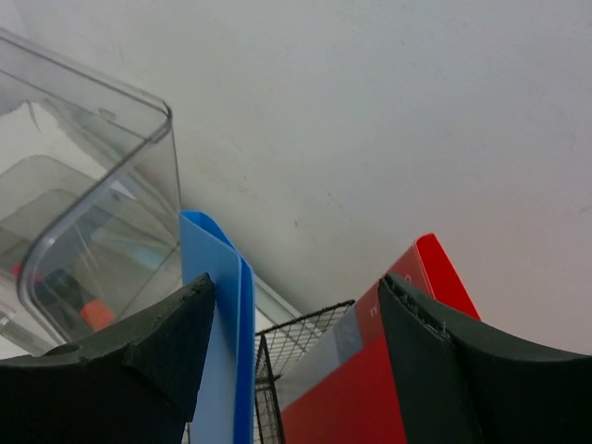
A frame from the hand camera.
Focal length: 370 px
If the blue folder at x=223, y=420 slid into the red folder at x=338, y=393, which way would the red folder at x=338, y=393 get knocked from the camera's view, left or right? right
If pixel size alone were used to judge real size, would that method overestimate or underestimate the blue folder at x=223, y=420 relative to the red folder at x=338, y=393? overestimate
Dragging both straight at the camera, does the blue folder at x=223, y=420 reach it before the red folder at x=338, y=393? yes
Which should a helper touch first if told to work through the objects from left to right in this photo, the red folder at x=338, y=393 or the blue folder at x=223, y=420? the blue folder
